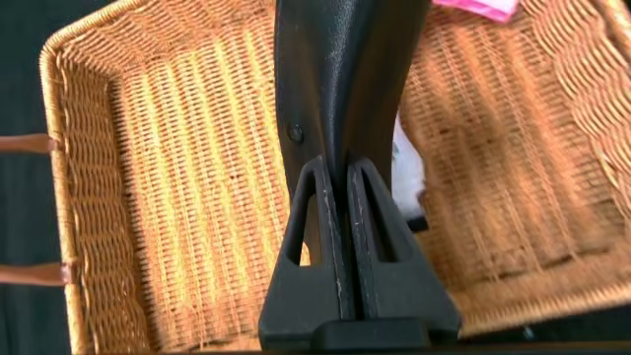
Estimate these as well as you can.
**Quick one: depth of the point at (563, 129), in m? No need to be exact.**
0.23 metres

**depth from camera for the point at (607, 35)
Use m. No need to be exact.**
0.19 metres

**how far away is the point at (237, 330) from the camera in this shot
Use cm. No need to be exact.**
27 centimetres

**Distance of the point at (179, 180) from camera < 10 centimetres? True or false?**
false

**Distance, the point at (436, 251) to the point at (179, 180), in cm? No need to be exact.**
23 centimetres

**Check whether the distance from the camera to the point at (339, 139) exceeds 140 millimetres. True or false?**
false

